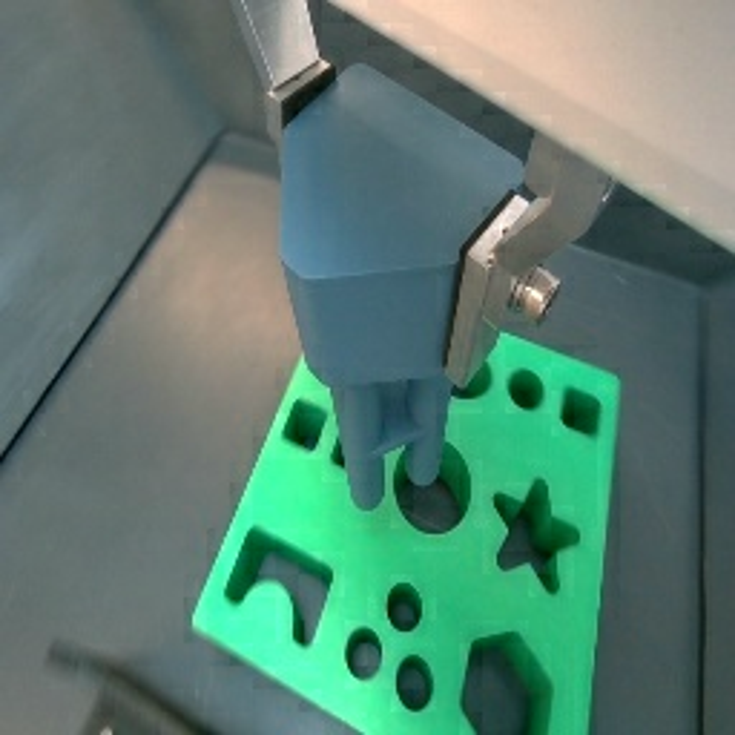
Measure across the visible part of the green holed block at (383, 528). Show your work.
Actual size ≈ 23.7 cm
Endpoints: (238, 515), (604, 549)
Size in pixels = √((604 − 238)² + (549 − 515)²) = 368 px
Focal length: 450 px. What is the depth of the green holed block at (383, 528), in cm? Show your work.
Distance = focal length × actual size ÷ size in pixels = 450 × 23.7 ÷ 368 = 29.0 cm
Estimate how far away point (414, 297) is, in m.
0.127
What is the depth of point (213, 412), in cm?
39.0
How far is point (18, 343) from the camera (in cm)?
38.7
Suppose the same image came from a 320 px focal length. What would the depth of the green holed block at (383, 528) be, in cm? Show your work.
Distance = focal length × actual size ÷ size in pixels = 320 × 23.7 ÷ 368 = 20.6 cm
